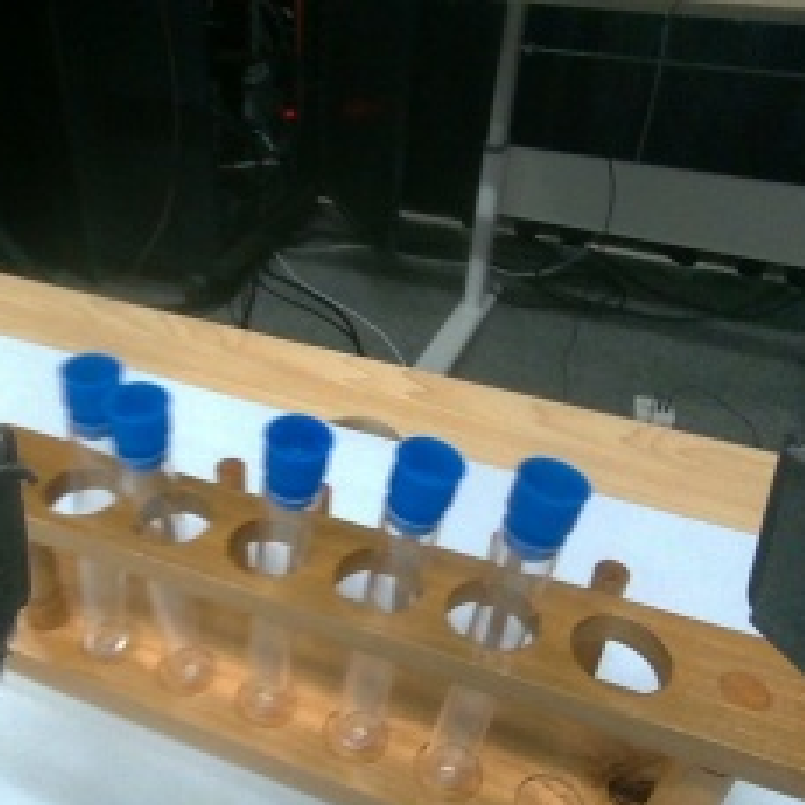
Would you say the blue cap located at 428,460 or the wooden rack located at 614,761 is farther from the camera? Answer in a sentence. The more distant is the wooden rack.
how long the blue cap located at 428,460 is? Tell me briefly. Somewhere around 2.2cm.
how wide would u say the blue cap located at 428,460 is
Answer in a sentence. I'd put it at 1.4cm.
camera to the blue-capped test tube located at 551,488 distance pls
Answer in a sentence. The blue-capped test tube located at 551,488 sits about 16.8cm away.
